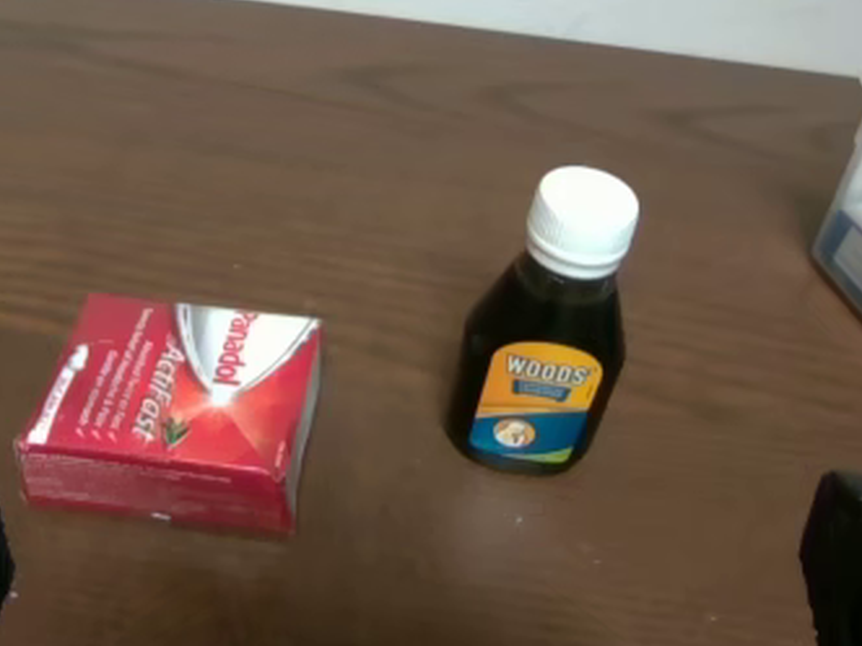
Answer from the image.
Q1. Please report the left/right offset of the bottle at (543, 351) from the gripper.
A1. right 2 inches

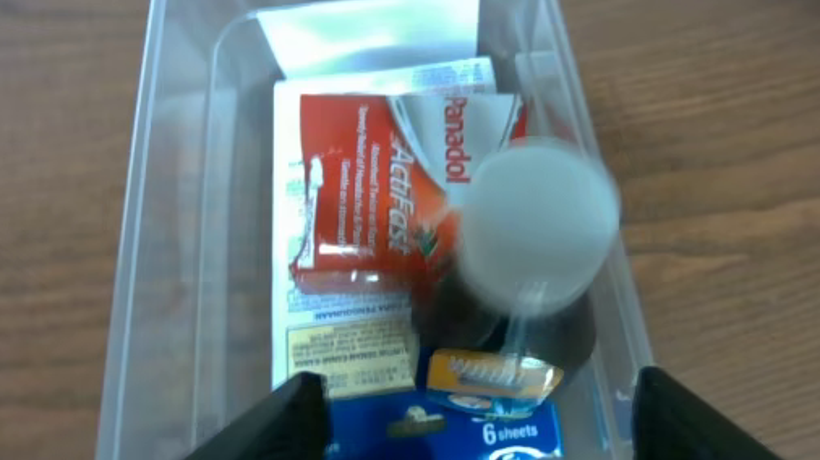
Q2. Please report the left/right offset of the container at (188, 350) from the gripper.
A2. left 3 inches

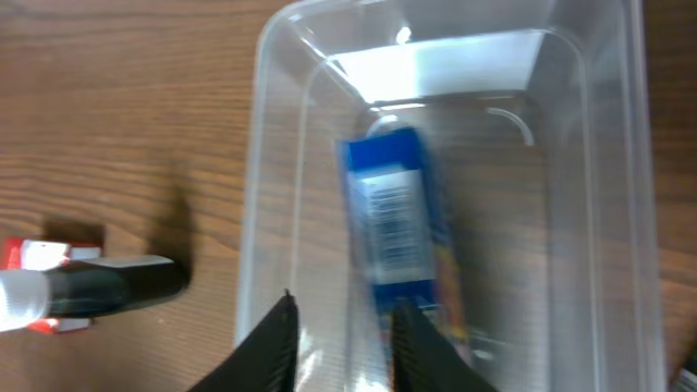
Q3. Please report the left/right offset of the red box at (35, 255) from the gripper.
A3. left 10 inches

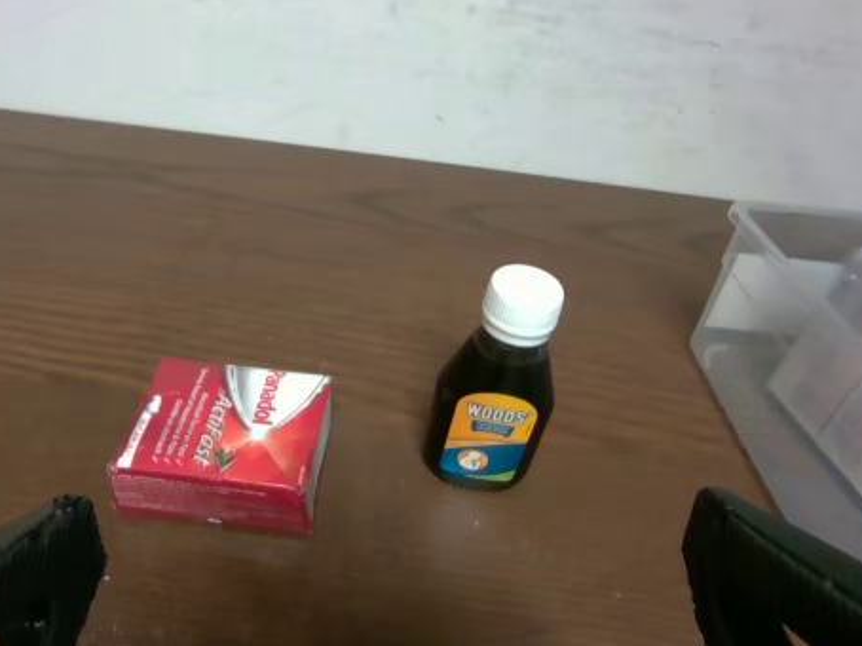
Q4. Please report the left/right offset of the red box at (219, 456) from the gripper.
A4. left 3 inches

